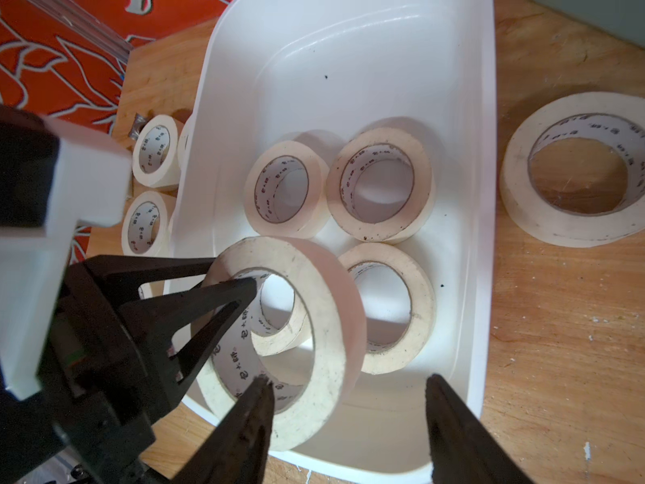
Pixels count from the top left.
[request] Suppose the lone roll located at (596, 167) and a cup placed at the exact middle of the image trade positions. Which way does the cup travel, right or left? Format: JSON
[reply] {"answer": "right"}
[request] To slide the lone roll located at (596, 167) to the nearest side edge of the photo, which way should it move, left or right? Format: JSON
[reply] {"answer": "right"}
